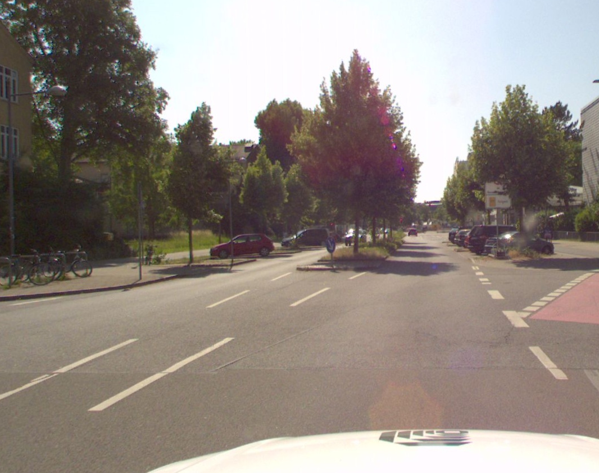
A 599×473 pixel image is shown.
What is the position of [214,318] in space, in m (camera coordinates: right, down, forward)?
(-1.31, 1.39, 9.91)

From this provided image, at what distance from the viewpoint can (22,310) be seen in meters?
12.8

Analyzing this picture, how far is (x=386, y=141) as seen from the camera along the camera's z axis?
24.2 m

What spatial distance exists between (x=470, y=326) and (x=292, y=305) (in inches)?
153

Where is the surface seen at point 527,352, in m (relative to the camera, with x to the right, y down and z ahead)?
(2.76, 1.39, 6.16)

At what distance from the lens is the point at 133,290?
54.9ft

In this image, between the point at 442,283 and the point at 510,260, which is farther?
the point at 510,260

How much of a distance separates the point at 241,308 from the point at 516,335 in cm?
532

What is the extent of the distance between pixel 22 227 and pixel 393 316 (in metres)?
24.7

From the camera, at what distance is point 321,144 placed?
26029 mm

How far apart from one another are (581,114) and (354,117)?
44110mm

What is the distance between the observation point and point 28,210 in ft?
99.6

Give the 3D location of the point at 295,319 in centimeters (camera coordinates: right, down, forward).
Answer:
(3, 136, 936)

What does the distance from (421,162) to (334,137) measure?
5304 millimetres

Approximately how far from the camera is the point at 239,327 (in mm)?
8952

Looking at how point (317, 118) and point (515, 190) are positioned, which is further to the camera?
point (317, 118)

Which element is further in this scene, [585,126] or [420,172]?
[585,126]

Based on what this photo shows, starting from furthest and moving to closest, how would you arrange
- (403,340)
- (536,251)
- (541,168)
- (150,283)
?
(536,251) > (541,168) > (150,283) > (403,340)

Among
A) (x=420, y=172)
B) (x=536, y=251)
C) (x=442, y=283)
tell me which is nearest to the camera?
(x=442, y=283)

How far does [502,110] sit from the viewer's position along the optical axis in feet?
79.6

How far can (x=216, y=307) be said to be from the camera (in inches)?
440

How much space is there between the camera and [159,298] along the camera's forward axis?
44.9ft

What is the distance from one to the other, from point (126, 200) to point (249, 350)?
57.5 meters
